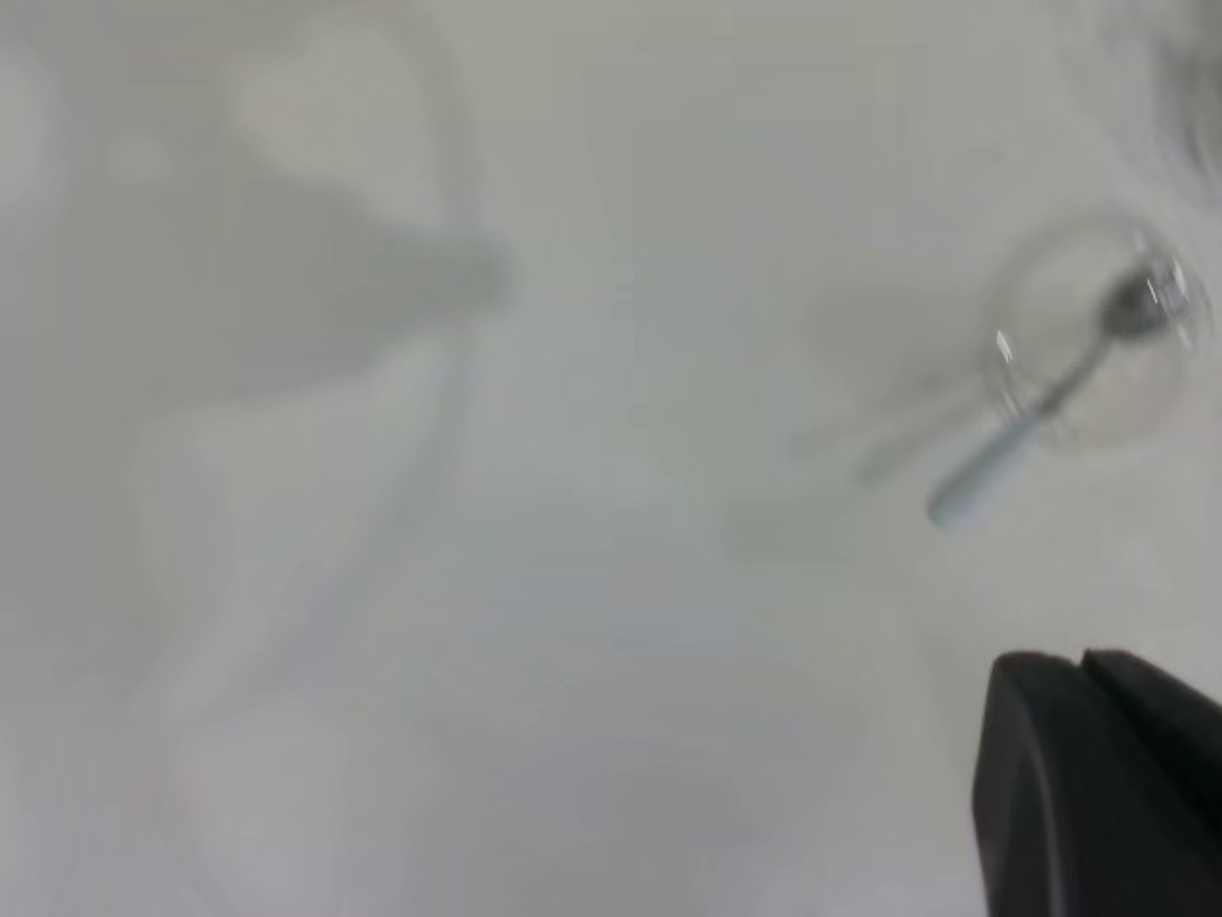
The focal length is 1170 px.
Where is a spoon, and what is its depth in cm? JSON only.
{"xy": [1148, 300], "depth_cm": 45.3}
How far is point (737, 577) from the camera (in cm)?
43.2
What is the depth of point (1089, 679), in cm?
11.8
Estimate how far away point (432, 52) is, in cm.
36.7
